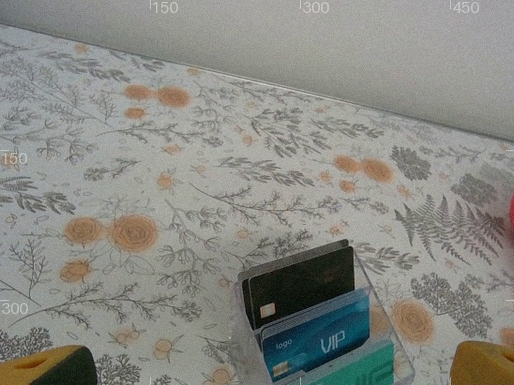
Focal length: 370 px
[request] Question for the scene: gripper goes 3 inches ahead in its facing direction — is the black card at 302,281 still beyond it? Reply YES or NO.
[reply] YES
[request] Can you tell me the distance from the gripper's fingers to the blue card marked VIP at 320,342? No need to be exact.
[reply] 7 inches
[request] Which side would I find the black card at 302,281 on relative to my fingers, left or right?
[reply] Right
